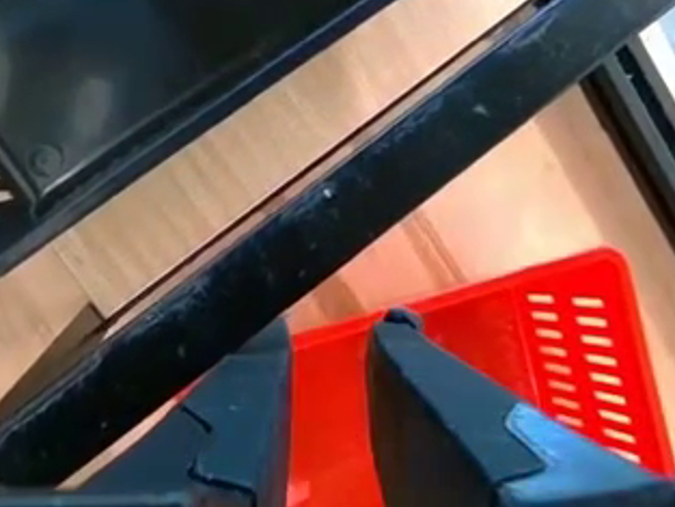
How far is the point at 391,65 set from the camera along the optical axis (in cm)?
28.0

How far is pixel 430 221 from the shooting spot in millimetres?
287

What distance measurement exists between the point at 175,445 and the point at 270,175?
212 mm

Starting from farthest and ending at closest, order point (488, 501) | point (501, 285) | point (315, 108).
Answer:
point (315, 108), point (501, 285), point (488, 501)

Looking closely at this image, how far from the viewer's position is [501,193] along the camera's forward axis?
0.294 m

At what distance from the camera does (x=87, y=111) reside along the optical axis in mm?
250

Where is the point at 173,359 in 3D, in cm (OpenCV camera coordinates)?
(-2.2, 1.4, 9.4)

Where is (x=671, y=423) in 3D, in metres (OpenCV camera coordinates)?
(0.142, 0.072, 0.318)

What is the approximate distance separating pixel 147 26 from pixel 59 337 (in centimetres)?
12.0

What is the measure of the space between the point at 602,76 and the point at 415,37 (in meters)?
0.076

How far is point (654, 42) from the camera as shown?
11.34 inches

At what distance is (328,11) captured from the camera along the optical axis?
26.7cm

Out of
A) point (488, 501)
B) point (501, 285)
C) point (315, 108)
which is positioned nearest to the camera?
point (488, 501)

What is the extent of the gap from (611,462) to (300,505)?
0.232 m

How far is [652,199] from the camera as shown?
308mm

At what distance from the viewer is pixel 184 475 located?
60 millimetres

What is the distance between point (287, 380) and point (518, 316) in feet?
0.723

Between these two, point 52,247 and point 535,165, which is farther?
point 535,165

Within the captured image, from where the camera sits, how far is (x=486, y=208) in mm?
293

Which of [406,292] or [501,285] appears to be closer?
[501,285]

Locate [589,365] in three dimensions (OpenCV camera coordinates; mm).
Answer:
(90, 40, 266)

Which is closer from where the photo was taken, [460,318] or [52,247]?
[52,247]

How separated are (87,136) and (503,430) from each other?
0.716 ft
